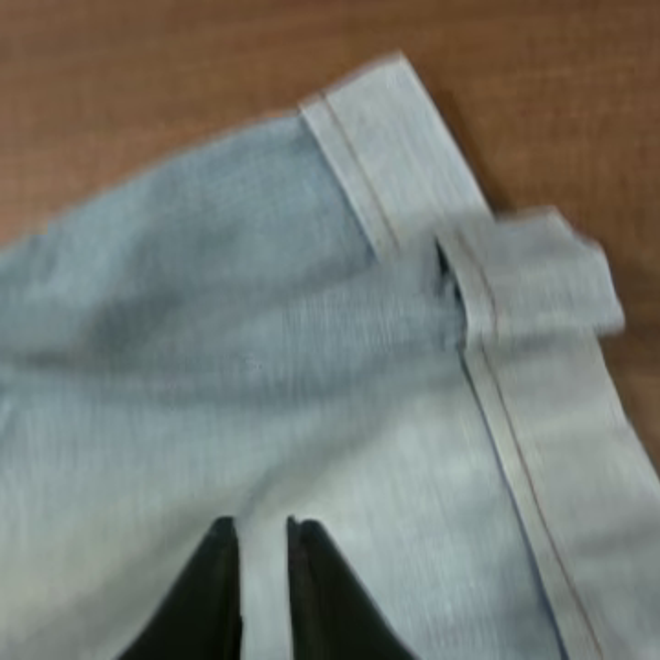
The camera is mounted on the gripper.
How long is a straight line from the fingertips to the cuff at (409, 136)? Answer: around 5.5 inches
